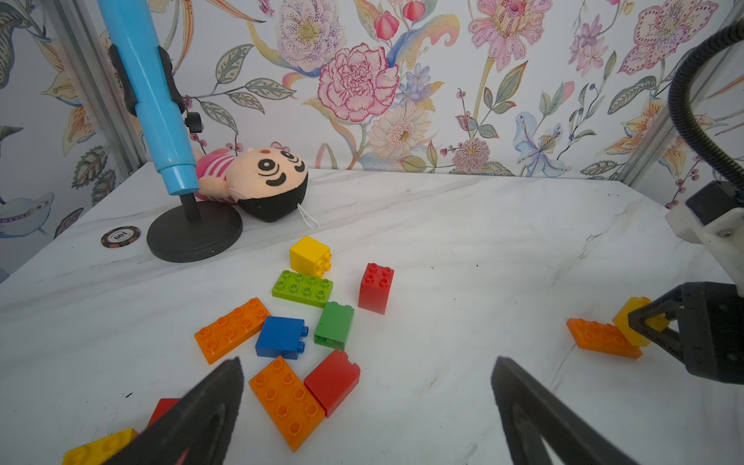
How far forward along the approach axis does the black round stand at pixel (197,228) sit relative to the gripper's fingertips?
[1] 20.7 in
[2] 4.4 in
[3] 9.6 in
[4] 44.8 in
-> [3]
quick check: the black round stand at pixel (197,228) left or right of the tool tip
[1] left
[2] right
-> [1]
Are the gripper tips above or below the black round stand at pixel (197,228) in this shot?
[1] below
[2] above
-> [1]
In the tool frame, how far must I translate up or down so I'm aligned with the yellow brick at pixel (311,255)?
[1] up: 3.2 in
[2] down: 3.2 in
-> [2]
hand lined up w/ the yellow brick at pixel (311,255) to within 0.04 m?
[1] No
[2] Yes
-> [1]
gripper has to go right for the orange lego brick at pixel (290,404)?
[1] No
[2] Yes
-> [1]
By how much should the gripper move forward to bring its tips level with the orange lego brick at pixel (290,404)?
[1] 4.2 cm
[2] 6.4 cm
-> [2]
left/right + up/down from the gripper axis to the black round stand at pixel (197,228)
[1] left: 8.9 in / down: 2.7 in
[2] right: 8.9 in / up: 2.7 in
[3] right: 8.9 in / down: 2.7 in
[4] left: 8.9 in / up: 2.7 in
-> [1]
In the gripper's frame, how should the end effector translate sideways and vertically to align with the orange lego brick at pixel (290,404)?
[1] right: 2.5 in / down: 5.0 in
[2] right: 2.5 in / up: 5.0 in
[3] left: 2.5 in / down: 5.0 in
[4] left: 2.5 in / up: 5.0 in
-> [3]
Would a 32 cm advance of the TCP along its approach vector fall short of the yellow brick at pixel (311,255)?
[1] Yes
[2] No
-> [2]
